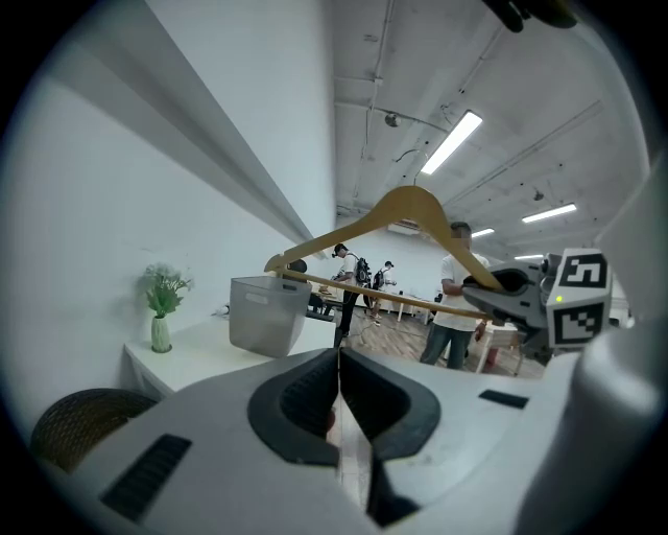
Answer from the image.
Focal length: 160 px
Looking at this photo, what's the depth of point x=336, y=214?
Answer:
Approximately 5.20 m.
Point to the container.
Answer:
x=265, y=310
